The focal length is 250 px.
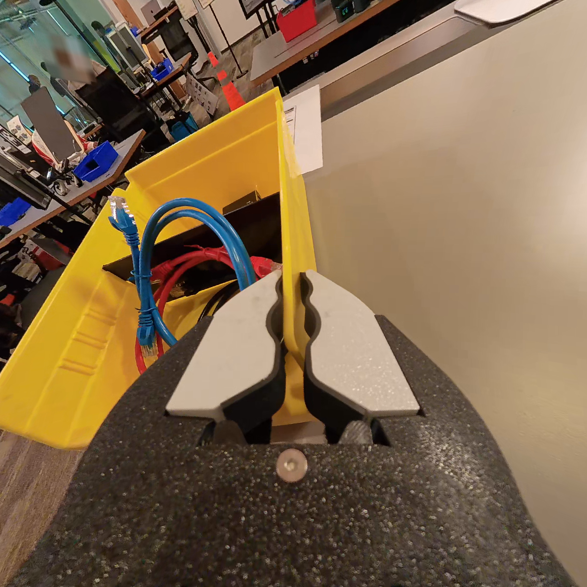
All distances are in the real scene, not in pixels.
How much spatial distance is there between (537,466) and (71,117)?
608.9cm

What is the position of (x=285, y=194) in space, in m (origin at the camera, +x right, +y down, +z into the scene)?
(-0.005, -0.061, 0.154)

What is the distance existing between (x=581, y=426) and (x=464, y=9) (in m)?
0.584

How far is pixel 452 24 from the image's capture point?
390 millimetres

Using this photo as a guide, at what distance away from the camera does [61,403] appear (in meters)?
0.188

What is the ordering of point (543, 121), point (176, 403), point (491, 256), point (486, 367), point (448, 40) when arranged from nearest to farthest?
point (176, 403) → point (486, 367) → point (491, 256) → point (543, 121) → point (448, 40)

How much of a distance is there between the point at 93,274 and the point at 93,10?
725.0cm

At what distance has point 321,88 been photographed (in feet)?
1.539

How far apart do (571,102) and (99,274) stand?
18.15 inches

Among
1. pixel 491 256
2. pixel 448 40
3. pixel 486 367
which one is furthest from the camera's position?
pixel 448 40

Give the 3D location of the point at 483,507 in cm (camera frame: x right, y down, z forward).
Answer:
(3.5, 4.0, 4.7)

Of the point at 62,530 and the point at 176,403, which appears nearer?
the point at 62,530

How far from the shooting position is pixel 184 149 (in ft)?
0.966

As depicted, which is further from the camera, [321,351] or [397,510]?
[321,351]

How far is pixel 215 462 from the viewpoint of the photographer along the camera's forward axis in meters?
0.050

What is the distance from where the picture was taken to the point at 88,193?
174.6cm

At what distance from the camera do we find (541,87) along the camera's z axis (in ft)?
0.813

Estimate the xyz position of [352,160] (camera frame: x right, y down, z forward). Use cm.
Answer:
(7.3, -16.5, 31.3)

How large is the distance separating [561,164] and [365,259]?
0.535ft

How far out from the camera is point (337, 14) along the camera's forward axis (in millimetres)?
1216

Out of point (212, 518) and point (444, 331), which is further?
point (444, 331)

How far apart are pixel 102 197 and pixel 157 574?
4220 millimetres

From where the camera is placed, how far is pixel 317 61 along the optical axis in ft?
4.552
